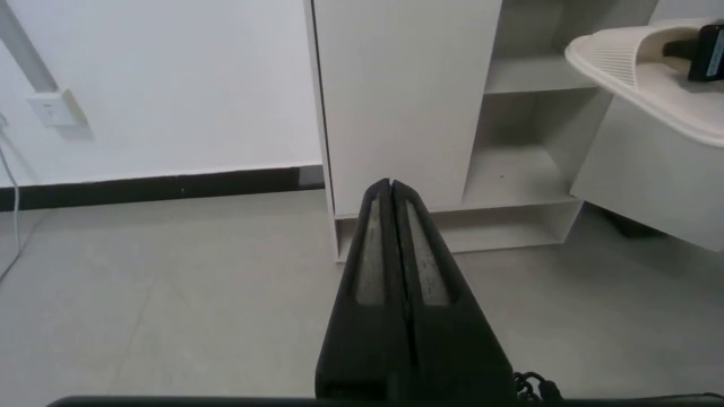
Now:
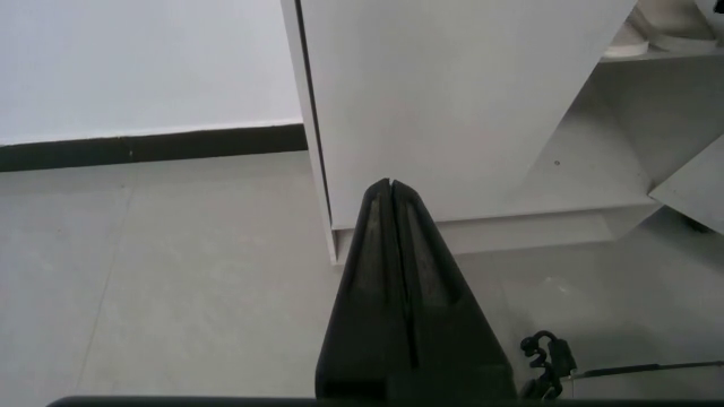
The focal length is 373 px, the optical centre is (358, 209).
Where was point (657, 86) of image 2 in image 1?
[559, 119]
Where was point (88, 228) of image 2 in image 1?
[144, 243]
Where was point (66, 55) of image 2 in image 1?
[155, 114]
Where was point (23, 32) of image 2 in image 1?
[132, 98]
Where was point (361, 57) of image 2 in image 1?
[349, 78]
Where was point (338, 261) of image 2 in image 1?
[340, 259]
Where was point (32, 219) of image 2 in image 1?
[101, 237]
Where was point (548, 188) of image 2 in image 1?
[494, 191]
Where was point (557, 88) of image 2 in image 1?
[468, 99]
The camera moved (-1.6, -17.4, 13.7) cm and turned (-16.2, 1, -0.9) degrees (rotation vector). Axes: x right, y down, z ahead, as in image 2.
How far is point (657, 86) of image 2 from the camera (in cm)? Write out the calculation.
In image 1: (559, 119)
Lens distortion: small
Without the rotation = (559, 119) rotated by (16.2, -1, 0.9) degrees = (576, 1)
Parallax in y = 1 - 86 = -85 px
Pixels from centre = 1 - 209 = -208 px
Depth = (focal length * move down - pixels from centre * move ahead) / parallax = (373 * (-17.4) - (-208) * 13.7) / (-85) = (-6490.2 - (-2849.6)) / (-85) = -3640.6 / (-85) = 42.8 cm
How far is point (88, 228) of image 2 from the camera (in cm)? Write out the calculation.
In image 1: (144, 243)
Lens distortion: small
Without the rotation = (144, 243) rotated by (16.2, -1, 0.9) degrees = (132, 133)
Parallax in y = 133 - 228 = -95 px
Pixels from centre = 133 - 209 = -76 px
Depth = (focal length * move down - pixels from centre * move ahead) / parallax = (373 * (-17.4) - (-76) * 13.7) / (-95) = (-6490.2 - (-1041.2)) / (-95) = -5449 / (-95) = 57.4 cm
